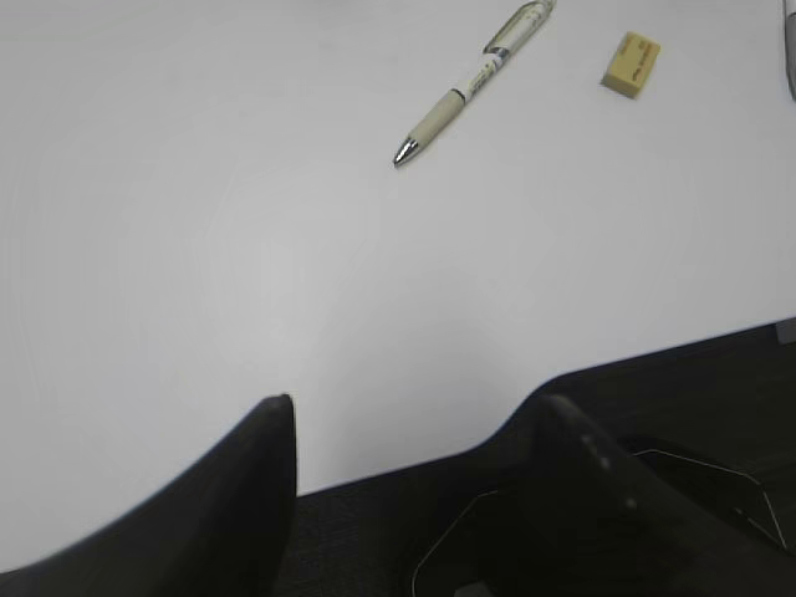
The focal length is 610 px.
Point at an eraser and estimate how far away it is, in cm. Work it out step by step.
Pixel: (634, 59)
Endpoints: (618, 92), (644, 39)
Size in pixels = sqrt((644 - 618)**2 + (92 - 39)**2) = 59 px
Real size ~ 3.3 cm
Depth = focal length * real size / size in pixels = 610 * 3.3 / 59 = 34.1 cm
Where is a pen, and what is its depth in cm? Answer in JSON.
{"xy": [495, 55], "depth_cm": 34.8}
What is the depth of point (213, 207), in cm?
32.5
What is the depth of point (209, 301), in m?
0.312
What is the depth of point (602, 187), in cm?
33.7
